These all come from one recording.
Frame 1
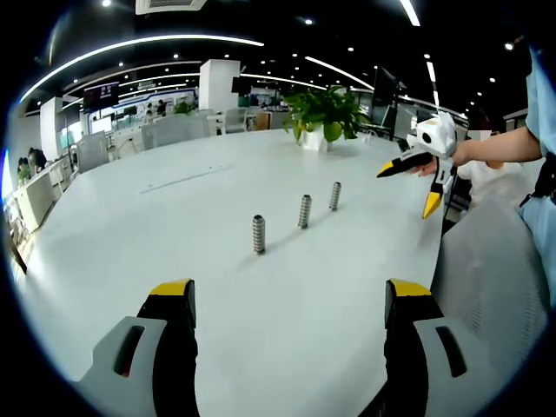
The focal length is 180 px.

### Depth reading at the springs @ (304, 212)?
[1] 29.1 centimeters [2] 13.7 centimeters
1

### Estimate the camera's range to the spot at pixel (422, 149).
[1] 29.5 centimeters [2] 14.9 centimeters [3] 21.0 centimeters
1

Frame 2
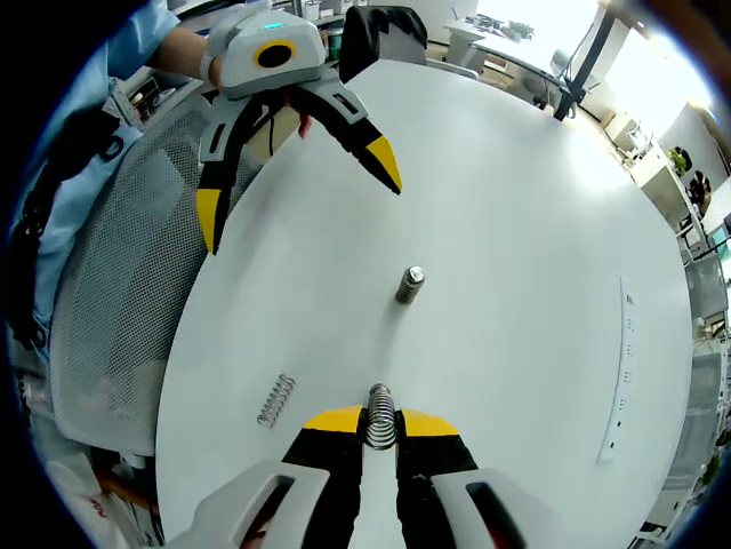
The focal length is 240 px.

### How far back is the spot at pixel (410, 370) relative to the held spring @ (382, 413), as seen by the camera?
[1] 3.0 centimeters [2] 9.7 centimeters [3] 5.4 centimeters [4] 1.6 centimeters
2

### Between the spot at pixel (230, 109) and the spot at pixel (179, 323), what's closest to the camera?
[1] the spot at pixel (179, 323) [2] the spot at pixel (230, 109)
2

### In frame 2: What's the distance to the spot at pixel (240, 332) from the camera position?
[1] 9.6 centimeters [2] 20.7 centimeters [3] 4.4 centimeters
2

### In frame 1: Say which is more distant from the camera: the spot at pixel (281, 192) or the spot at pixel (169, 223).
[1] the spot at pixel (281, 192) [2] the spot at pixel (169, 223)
1

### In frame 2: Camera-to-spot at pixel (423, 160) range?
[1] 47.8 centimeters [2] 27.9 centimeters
2

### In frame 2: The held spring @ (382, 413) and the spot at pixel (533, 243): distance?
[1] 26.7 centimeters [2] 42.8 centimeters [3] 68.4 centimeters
1

